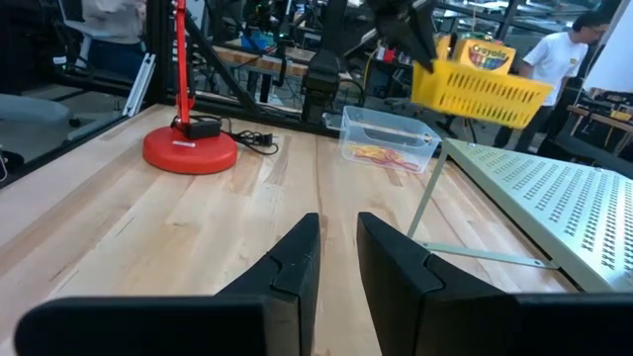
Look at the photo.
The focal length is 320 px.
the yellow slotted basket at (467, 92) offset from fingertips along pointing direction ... 30.2 centimetres
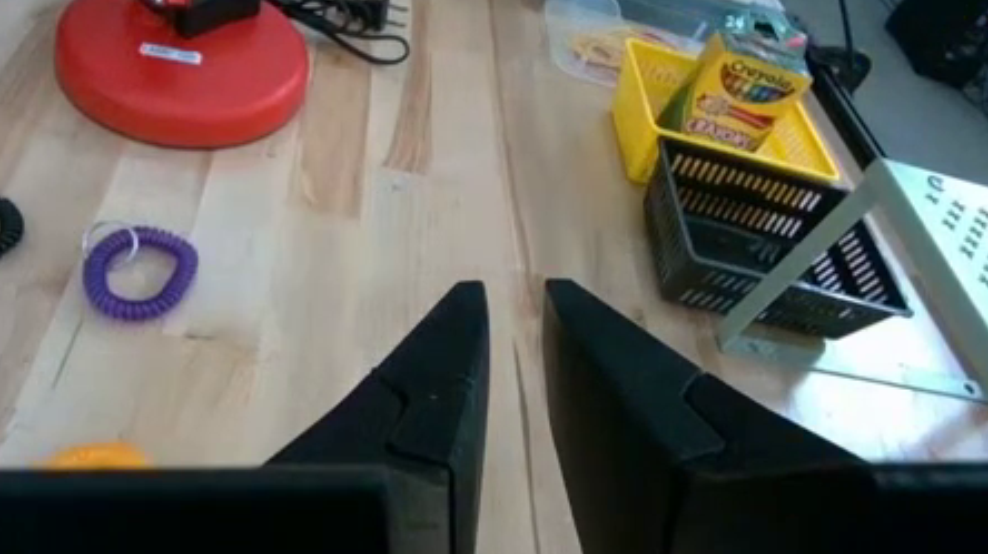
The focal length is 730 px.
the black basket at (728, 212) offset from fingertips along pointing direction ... 38.2 centimetres
